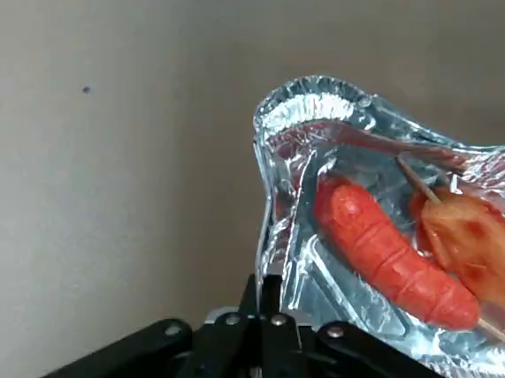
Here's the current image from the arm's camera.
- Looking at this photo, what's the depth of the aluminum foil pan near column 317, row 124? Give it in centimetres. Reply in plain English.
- The camera sees the aluminum foil pan near column 317, row 124 at a depth of 14.2 cm.
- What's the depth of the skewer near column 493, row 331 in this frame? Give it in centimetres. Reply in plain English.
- Seen from the camera, the skewer near column 493, row 331 lies at a depth of 18.0 cm.
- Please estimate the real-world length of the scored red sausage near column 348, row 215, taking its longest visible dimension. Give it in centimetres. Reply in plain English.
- Along its longest axis, the scored red sausage near column 348, row 215 measures 9.5 cm.
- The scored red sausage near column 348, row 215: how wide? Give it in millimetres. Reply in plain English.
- The true width of the scored red sausage near column 348, row 215 is 27 mm.
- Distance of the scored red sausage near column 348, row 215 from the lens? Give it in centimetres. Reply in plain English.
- The scored red sausage near column 348, row 215 sits 16.0 cm from the camera.
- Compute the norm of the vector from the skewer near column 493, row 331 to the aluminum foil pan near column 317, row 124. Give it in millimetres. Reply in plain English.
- Going straight from the skewer near column 493, row 331 to the aluminum foil pan near column 317, row 124 covers 147 mm.
